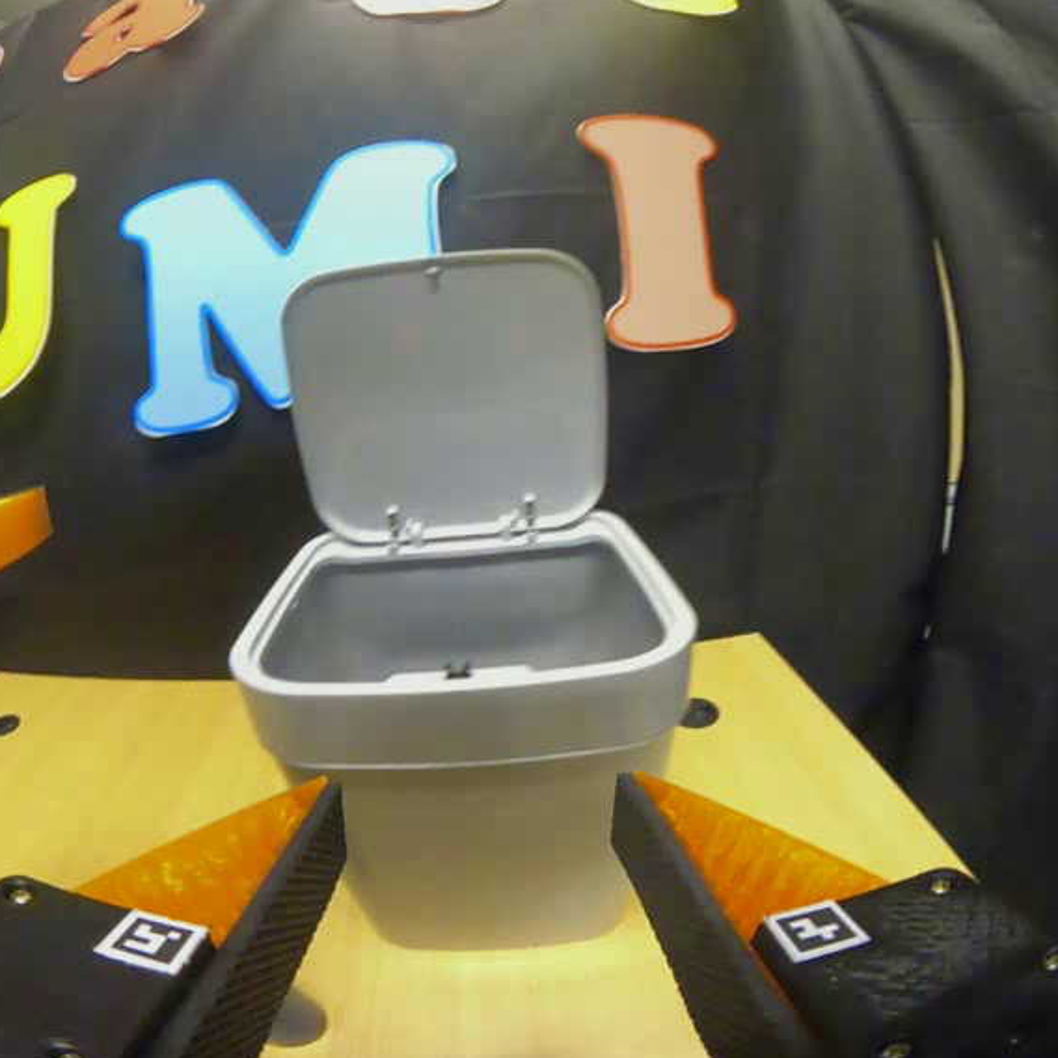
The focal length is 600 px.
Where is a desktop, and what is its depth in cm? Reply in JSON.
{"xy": [56, 781], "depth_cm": 48.8}
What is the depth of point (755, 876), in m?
0.08
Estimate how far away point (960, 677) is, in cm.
50.9
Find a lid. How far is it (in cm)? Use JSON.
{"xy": [447, 399], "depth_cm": 35.5}
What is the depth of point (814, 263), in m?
0.53
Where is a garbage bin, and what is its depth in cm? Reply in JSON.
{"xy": [466, 723], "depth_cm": 23.0}
